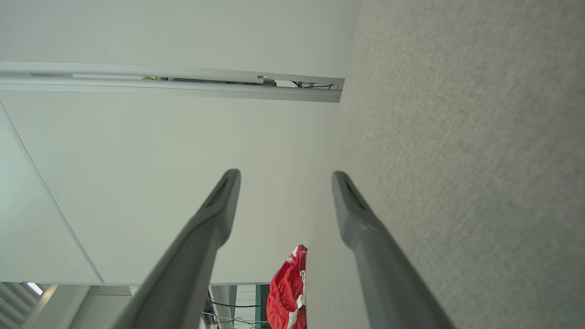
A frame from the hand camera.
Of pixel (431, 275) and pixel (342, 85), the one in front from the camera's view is pixel (431, 275).
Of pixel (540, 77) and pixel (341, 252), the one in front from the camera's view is pixel (540, 77).
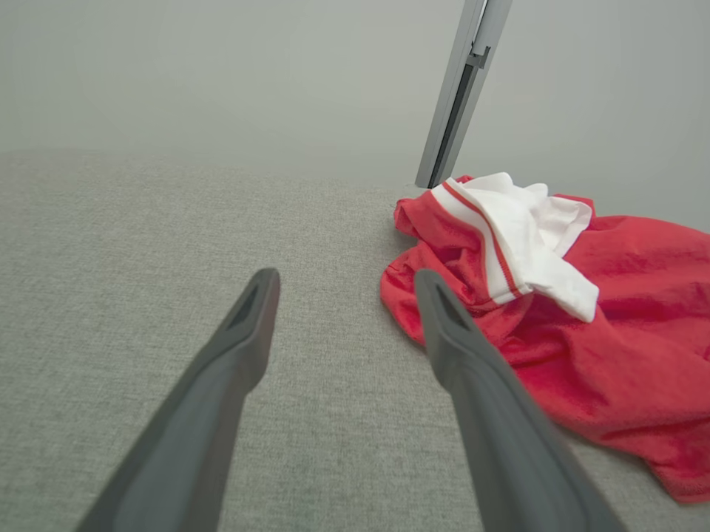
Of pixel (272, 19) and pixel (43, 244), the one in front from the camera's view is pixel (43, 244).
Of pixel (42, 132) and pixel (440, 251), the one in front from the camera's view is pixel (440, 251).
